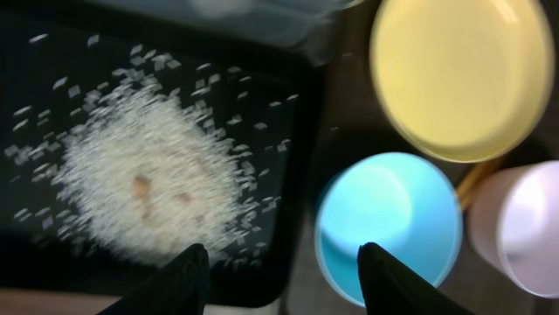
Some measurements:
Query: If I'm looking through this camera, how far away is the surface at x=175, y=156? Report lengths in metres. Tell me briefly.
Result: The depth of the surface at x=175, y=156 is 0.222m.
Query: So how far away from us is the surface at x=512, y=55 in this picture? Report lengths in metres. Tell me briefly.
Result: Looking through the camera, the surface at x=512, y=55 is about 0.272m away.
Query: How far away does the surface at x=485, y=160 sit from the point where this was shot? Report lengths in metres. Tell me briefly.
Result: The z-distance from the camera to the surface at x=485, y=160 is 0.282m.
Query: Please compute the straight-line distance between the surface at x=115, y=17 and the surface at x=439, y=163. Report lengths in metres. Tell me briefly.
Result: The surface at x=439, y=163 lies at a distance from the surface at x=115, y=17 of about 0.294m.
